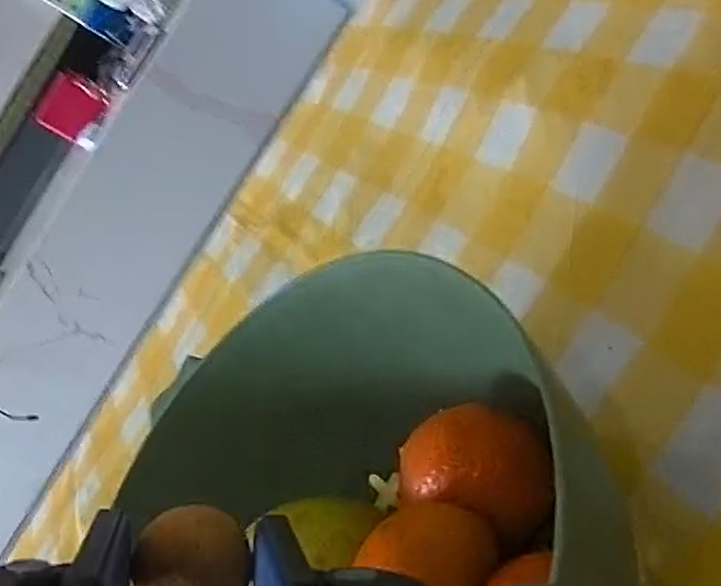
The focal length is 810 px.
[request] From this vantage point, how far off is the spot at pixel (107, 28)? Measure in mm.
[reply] 1691 mm
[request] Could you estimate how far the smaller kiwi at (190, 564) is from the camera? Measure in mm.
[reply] 123 mm
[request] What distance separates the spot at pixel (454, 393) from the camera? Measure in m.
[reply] 0.257 m
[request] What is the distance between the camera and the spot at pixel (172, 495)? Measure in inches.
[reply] 10.8 in
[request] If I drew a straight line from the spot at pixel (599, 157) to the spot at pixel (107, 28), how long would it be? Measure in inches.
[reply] 64.1 in
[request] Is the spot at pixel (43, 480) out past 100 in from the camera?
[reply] No
